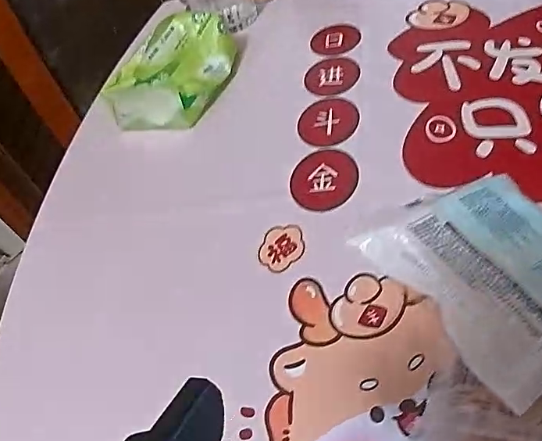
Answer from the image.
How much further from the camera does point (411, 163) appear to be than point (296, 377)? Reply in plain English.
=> Along the optical axis, point (411, 163) is offset behind point (296, 377) by 7.4cm.
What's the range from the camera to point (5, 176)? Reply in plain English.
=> The z-distance from the camera to point (5, 176) is 116.0cm.
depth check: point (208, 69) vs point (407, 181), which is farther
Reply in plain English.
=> Of point (208, 69) and point (407, 181), the more distant from the viewpoint is point (208, 69).
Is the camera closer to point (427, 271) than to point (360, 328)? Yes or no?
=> Yes.
